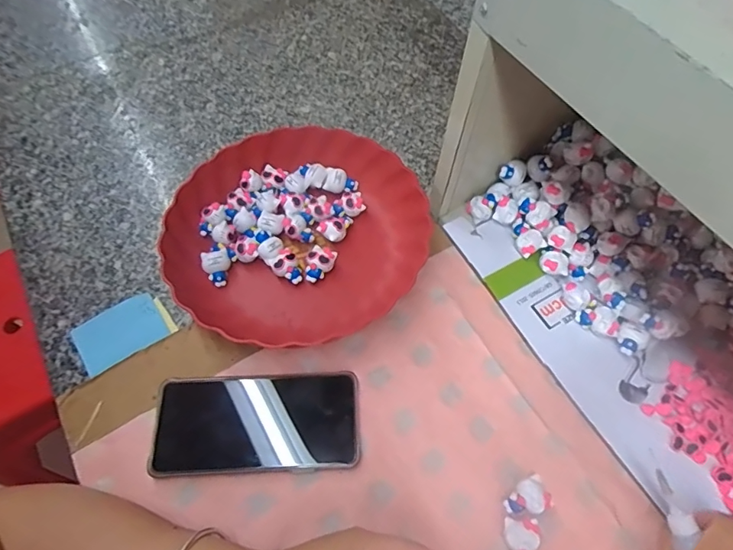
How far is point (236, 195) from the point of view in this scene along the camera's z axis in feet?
1.63

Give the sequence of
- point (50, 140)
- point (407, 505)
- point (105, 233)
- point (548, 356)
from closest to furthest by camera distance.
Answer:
point (407, 505) < point (548, 356) < point (105, 233) < point (50, 140)

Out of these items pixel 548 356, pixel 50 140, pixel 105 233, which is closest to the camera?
pixel 548 356

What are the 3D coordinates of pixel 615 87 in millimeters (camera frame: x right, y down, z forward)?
(127, -95, 245)

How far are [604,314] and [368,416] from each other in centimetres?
22.8

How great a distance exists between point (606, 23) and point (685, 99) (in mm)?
53

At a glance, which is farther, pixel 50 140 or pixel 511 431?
pixel 50 140

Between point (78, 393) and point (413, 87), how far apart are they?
0.49 meters

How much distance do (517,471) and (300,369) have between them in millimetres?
198

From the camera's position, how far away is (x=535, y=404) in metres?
0.42

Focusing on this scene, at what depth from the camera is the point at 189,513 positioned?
36.9 centimetres

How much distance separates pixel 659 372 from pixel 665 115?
0.904ft

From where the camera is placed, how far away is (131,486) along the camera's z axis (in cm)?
37.2

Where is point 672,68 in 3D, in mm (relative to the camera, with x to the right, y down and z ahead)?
(140, -95, 221)

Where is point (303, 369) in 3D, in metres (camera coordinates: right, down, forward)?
(-0.055, 0.082, 0.422)

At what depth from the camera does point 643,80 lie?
0.23 metres

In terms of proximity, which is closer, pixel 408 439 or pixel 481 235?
pixel 408 439

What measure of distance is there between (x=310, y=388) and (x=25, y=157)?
406mm

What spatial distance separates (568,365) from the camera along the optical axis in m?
0.43

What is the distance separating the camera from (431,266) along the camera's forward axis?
47.9cm

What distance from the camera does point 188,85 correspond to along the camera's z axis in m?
0.60

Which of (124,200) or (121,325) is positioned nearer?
(121,325)

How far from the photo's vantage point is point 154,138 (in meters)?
0.56
